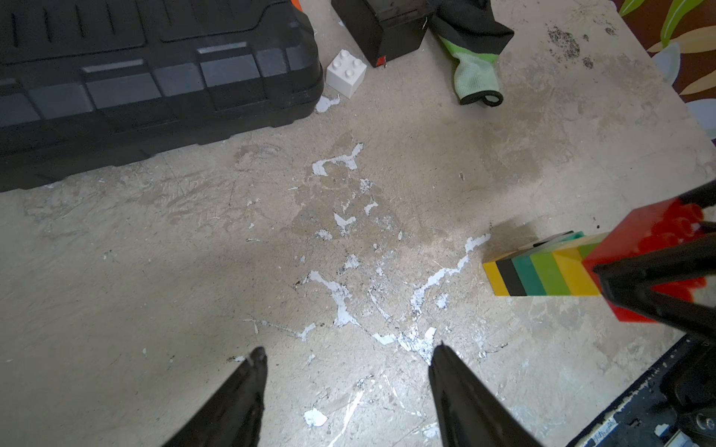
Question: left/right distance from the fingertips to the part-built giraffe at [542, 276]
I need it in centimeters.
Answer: 14 cm right.

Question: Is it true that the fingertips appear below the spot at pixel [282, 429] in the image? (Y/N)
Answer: N.

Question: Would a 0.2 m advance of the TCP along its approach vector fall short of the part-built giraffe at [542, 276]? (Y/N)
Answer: N.

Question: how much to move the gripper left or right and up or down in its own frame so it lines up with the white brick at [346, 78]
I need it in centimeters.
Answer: 1 cm left, 9 cm up.

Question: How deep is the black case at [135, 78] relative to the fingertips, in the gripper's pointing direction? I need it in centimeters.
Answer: About 12 cm.

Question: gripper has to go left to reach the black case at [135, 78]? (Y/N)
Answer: Y.

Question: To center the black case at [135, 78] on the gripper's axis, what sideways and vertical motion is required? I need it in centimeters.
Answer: 14 cm left, 9 cm up.

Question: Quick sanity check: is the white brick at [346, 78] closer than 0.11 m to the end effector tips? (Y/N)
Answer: N.

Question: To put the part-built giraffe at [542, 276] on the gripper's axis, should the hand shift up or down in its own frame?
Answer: Down.

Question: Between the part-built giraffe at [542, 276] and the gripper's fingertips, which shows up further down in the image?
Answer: The gripper's fingertips.

